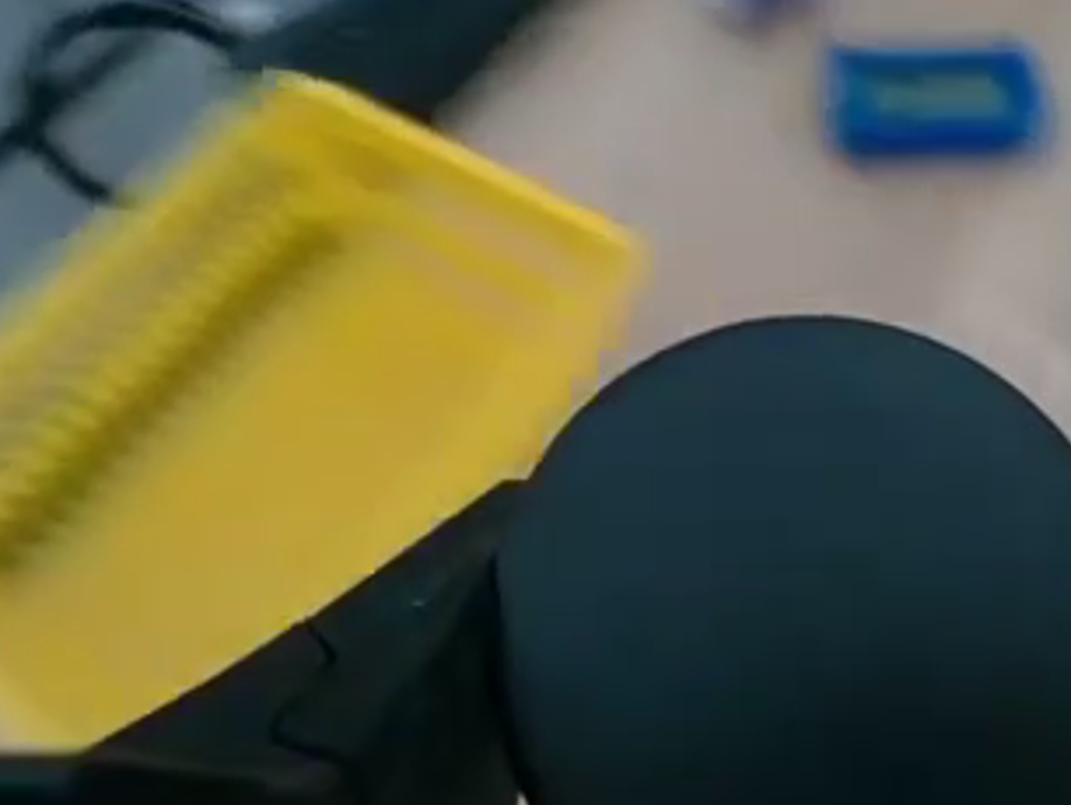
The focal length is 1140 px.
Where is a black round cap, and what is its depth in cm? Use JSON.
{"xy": [820, 575], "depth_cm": 7.7}
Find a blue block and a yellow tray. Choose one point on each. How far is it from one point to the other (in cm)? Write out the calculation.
Blue block: at (915, 99), depth ≈ 33.2 cm
Yellow tray: at (292, 358), depth ≈ 30.3 cm
Offset in the image plane ≈ 18.8 cm
Depth offset = 33.2 − 30.3 = 2.9 cm
Straight-line distance = √(offset in the image plane² + depth offset²) = √(18.8² + 2.9²) = 19.0 cm
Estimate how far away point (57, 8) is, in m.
1.669
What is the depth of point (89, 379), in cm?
26.7
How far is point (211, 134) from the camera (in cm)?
27.9
